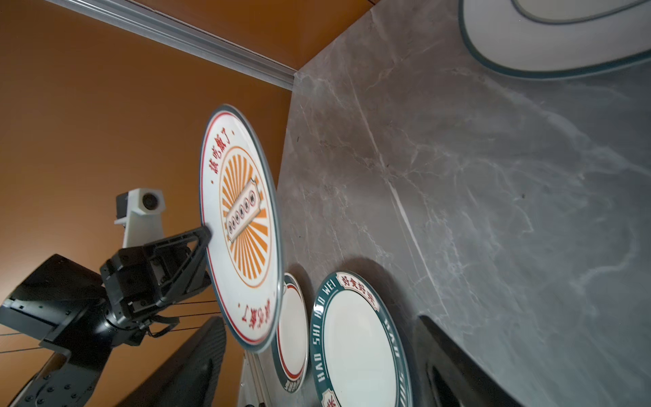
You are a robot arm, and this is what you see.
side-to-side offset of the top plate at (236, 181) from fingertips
For the top plate at (236, 181): 7.3 centimetres to the left.

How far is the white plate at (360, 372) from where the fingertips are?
Approximately 22.6 centimetres.

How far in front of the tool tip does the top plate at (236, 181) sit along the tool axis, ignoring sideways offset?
Approx. 11.9 centimetres.

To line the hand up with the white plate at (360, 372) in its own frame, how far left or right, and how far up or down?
The sideways and vertical offset from the gripper's axis to the white plate at (360, 372) is 4.8 centimetres to the right and 20.1 centimetres down.

